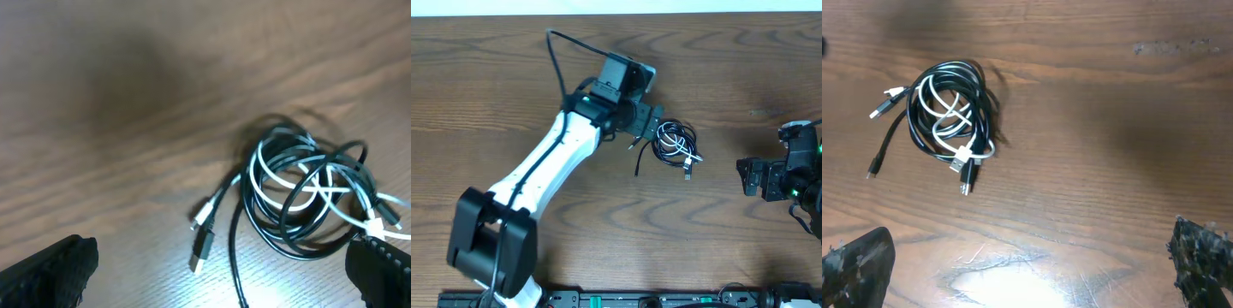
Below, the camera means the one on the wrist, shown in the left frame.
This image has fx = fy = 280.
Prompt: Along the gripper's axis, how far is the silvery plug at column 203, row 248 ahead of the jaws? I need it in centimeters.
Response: 8.7 cm

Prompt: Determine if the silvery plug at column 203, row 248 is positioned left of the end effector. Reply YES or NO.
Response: YES

